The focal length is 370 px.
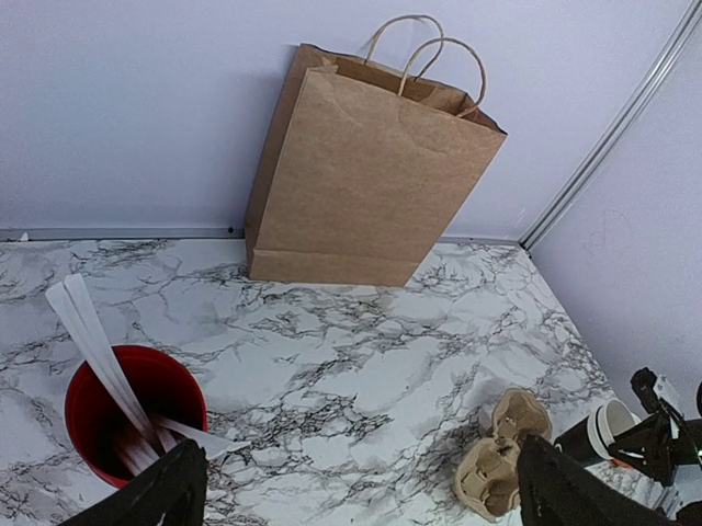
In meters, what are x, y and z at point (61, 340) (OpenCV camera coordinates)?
(-0.353, 0.084, 0.339)

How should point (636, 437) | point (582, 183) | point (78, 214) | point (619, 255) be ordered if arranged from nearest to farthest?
point (636, 437), point (78, 214), point (619, 255), point (582, 183)

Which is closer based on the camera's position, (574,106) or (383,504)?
(383,504)

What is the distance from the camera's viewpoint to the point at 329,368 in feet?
1.53

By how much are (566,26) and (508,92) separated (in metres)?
0.16

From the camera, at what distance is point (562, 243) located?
2.828ft

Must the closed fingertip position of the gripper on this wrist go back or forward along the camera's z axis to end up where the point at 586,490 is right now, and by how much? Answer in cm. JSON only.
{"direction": "back", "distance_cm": 3.4}

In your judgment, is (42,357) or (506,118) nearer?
(42,357)

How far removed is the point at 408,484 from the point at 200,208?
485mm

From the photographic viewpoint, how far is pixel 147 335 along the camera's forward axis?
39.6 cm

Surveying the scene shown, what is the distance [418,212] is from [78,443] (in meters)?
0.45

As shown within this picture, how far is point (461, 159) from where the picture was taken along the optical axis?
0.42 metres

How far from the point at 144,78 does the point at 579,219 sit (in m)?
0.94

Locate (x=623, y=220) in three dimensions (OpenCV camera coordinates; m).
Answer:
(0.619, -0.115, 0.707)

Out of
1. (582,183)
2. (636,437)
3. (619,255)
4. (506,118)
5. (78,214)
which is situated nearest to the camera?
(636,437)

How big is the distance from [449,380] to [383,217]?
0.26 meters

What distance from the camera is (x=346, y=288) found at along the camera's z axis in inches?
22.58

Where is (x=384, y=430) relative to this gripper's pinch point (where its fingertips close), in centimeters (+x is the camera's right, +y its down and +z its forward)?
(3.2, 14.7, 34.1)

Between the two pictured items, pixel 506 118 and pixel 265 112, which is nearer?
pixel 265 112

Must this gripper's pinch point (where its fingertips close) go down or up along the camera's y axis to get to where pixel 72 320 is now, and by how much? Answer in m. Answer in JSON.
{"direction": "up", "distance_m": 0.020}

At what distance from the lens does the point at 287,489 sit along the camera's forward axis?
0.34m

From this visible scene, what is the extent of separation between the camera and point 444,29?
422mm

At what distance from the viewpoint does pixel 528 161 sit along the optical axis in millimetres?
698

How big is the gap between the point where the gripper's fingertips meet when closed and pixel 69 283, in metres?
0.22

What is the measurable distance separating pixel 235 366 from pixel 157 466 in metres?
0.37

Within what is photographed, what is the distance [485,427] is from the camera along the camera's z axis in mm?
486

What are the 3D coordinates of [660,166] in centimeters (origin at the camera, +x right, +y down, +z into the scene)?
(67.3, -23.1, 61.1)
